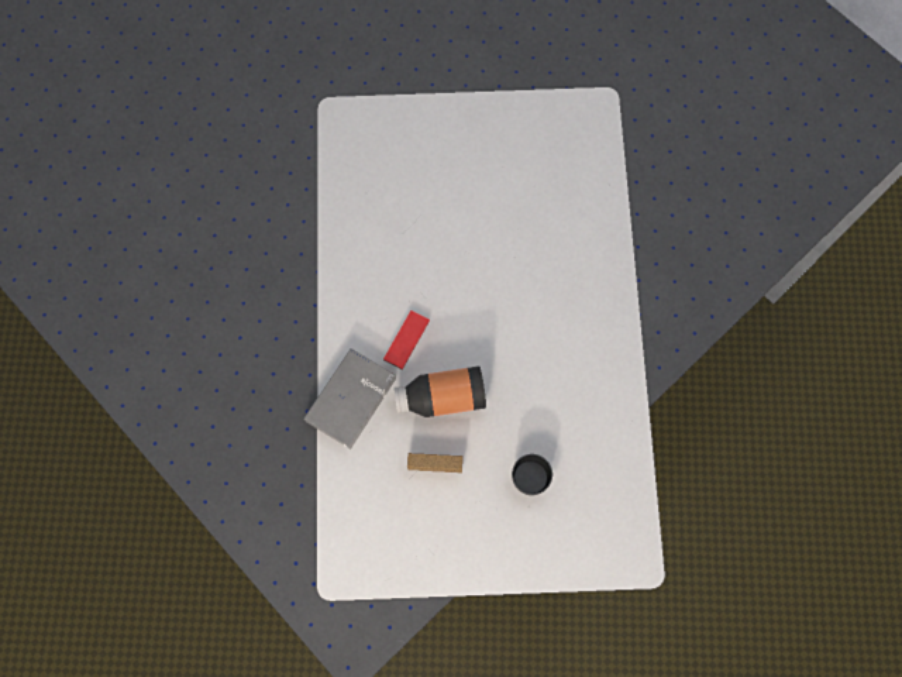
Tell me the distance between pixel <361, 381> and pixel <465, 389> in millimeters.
126 mm
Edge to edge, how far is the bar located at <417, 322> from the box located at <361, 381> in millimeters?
11 mm
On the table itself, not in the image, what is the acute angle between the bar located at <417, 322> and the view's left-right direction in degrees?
62°
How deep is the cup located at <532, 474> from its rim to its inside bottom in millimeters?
27 mm
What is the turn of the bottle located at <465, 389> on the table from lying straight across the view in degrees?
9°
